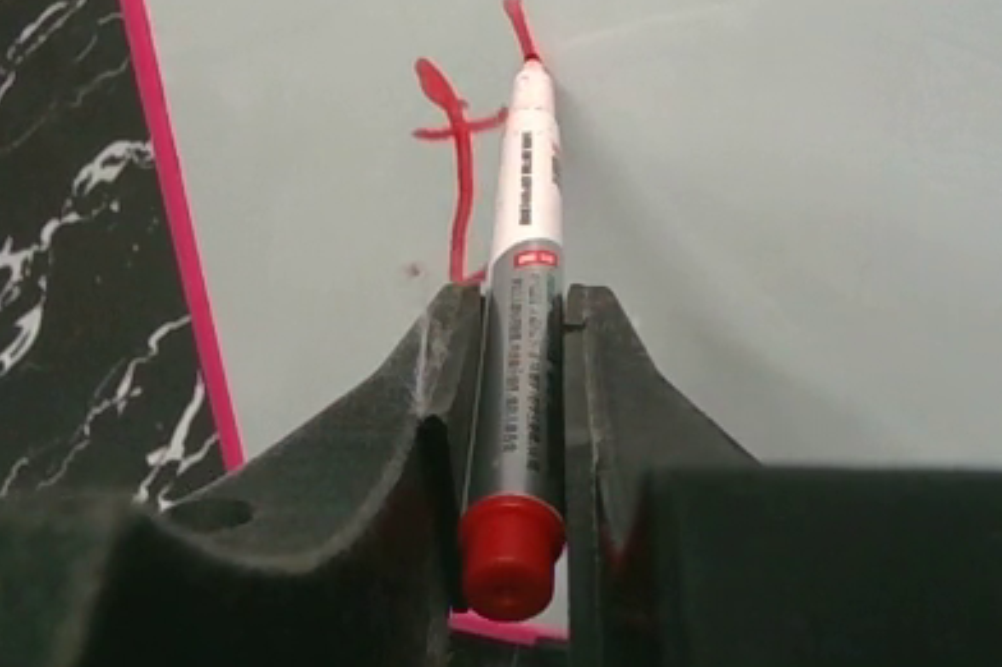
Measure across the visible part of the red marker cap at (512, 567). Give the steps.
Real size ~ 1.1 cm
Edges: (512, 494), (512, 619)
Size in the image = 619 - 494 = 125 px
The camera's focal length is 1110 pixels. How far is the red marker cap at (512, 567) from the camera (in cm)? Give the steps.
Depth = focal length * real size / size in the image = 1110 * 1.1 / 125 = 9.8 cm
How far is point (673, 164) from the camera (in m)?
0.221
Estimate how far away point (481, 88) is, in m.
0.229
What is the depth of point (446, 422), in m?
0.099
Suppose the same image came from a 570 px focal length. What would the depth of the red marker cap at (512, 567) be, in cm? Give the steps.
Depth = focal length * real size / size in the image = 570 * 1.1 / 125 = 5.0 cm
